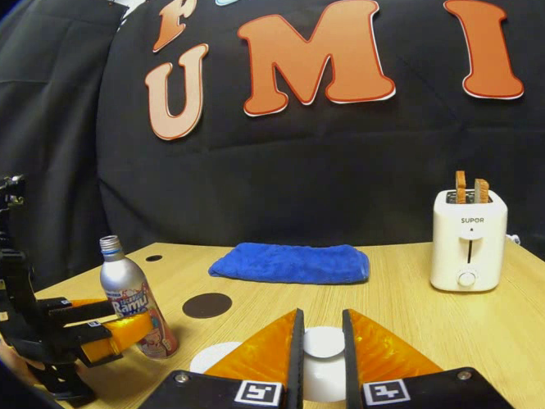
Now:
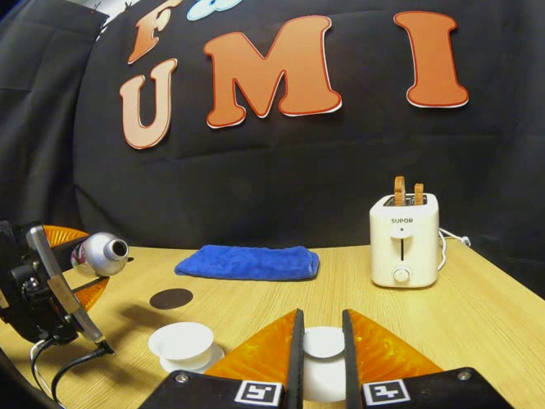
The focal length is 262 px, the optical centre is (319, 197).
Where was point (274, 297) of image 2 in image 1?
[325, 303]
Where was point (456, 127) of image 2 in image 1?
[512, 120]
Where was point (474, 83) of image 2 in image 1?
[526, 75]
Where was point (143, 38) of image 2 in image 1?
[168, 25]
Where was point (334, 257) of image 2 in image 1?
[384, 257]
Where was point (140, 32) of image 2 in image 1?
[164, 20]
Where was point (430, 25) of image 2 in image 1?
[481, 14]
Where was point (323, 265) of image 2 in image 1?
[373, 266]
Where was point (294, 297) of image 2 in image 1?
[347, 303]
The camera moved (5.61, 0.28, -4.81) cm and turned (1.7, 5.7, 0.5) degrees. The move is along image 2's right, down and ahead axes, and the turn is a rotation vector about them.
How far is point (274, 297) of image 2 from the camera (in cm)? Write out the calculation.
Match in image 1: (325, 303)
Lens distortion: too large to triangulate
Depth by eye ≈ 44.6 cm
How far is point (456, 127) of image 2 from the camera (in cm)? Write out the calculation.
Match in image 1: (512, 120)
Lens distortion: too large to triangulate
Depth by eye ≈ 52.3 cm
